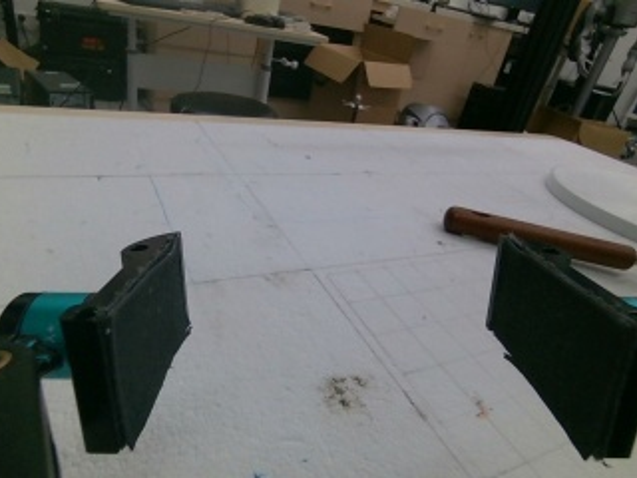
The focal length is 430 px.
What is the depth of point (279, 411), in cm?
15.5
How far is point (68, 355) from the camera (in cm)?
6.5
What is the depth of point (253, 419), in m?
0.150
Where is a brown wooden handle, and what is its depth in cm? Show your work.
Pixel: (484, 226)
Edges: (444, 218), (636, 260)
Size in pixels = sqrt((636 - 444)^2 + (260 - 218)^2) = 197 px
Real size ≈ 12.7 cm
Distance = focal length * real size / size in pixels = 430 * 12.7 / 197 = 27.7 cm
